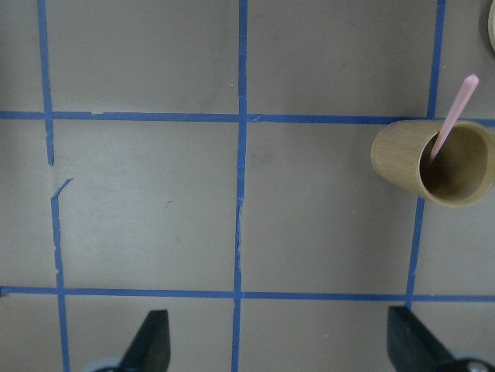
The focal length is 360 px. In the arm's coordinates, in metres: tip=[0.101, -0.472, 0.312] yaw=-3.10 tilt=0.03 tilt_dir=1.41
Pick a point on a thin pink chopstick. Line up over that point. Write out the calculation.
Thin pink chopstick: pixel (459, 101)
Where the gripper would land: (260, 200)
Gap right in the image ≈ 0.146 m
Gap up in the image ≈ 0.105 m
Image right, in the arm's axes = (cos(yaw), sin(yaw)) = (cos(-3.10), sin(-3.10)) = (-0.999, -0.042)
Image up, in the arm's axes = (-sin(yaw), cos(yaw)) = (0.042, -0.999)
Move = gap right * image right + gap up * image up = 0.146 * (-0.999, -0.042) + 0.105 * (0.042, -0.999) = (-0.141, -0.111) m
Target = tip + move = (0.101, -0.472) + (-0.141, -0.111) = (-0.040, -0.583) m
Distance to move = sqrt((-0.141)^2 + (-0.111)^2) = 0.179 m
Lined up before moving (within 0.02 m)? 0.179 >= 0.02, so no
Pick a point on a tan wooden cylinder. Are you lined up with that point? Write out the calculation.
Tan wooden cylinder: pixel (409, 159)
Where the gripper would land: (260, 200)
Gap right in the image ≈ 0.145 m
Gap up in the image ≈ 0.058 m
Image right, in the arm's axes = (cos(yaw), sin(yaw)) = (cos(-3.10), sin(-3.10)) = (-0.999, -0.042)
Image up, in the arm's axes = (-sin(yaw), cos(yaw)) = (0.042, -0.999)
Move = gap right * image right + gap up * image up = 0.145 * (-0.999, -0.042) + 0.058 * (0.042, -0.999) = (-0.142, -0.064) m
Target = tip + move = (0.101, -0.472) + (-0.142, -0.064) = (-0.041, -0.536) m
Distance to move = sqrt((-0.142)^2 + (-0.064)^2) = 0.156 m
Lined up (within 0.02 m)? 0.156 >= 0.02, so no
